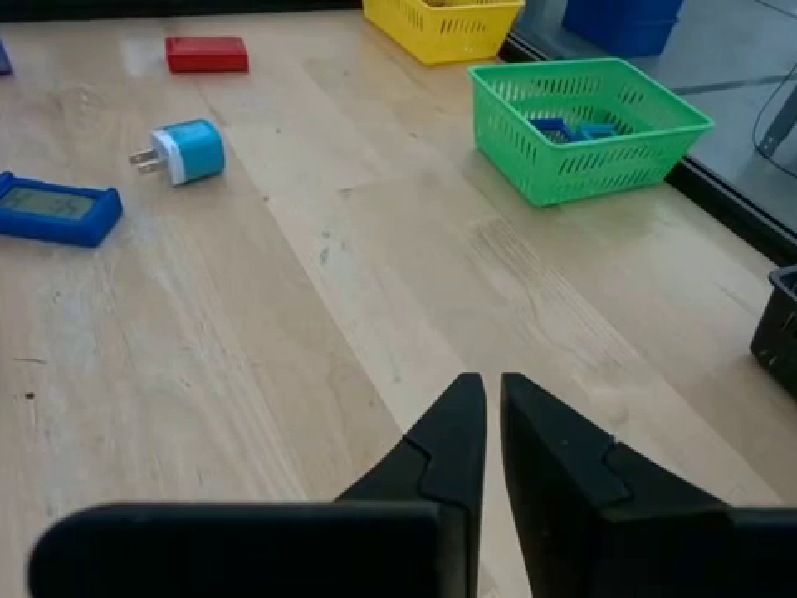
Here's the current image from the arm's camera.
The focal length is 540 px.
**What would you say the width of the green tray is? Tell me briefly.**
That'd be about 168 mm.

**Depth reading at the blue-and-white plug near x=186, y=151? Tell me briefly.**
The depth is 321 mm.

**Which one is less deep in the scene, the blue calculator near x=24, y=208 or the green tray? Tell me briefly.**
Looks like the blue calculator.

